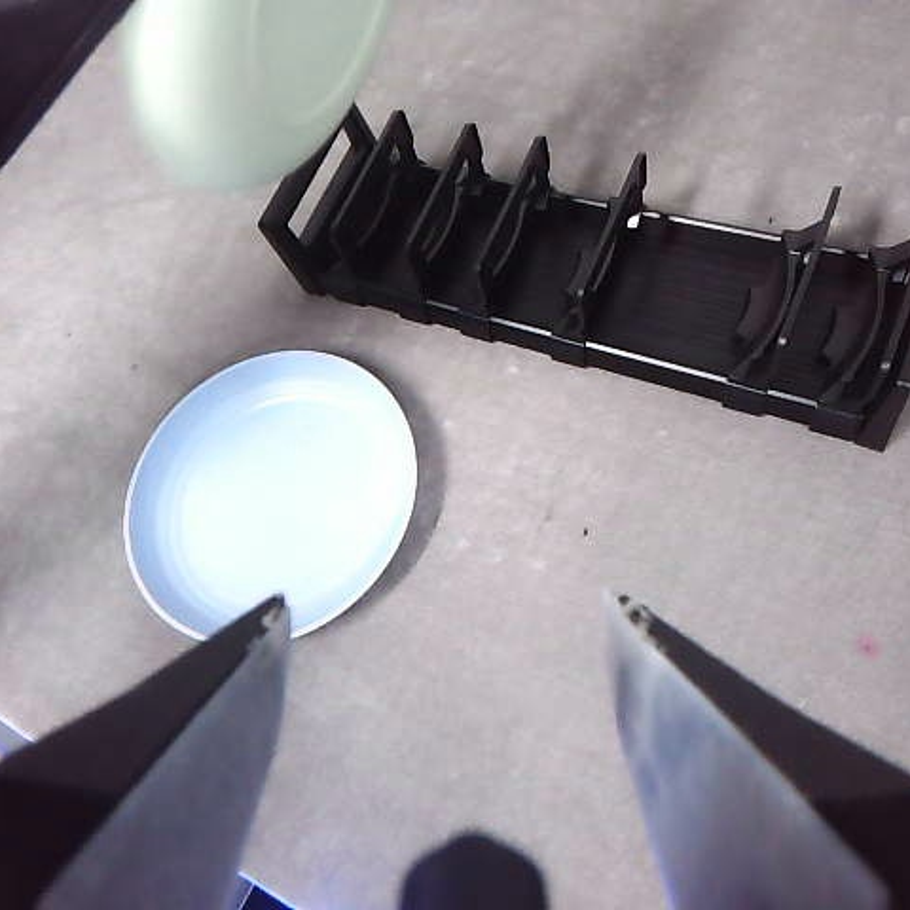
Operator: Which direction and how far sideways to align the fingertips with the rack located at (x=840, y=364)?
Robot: Right: 0.217 m.
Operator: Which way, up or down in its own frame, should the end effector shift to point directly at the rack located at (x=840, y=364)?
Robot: Down.
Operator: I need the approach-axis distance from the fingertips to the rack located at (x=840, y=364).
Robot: 0.359 m.
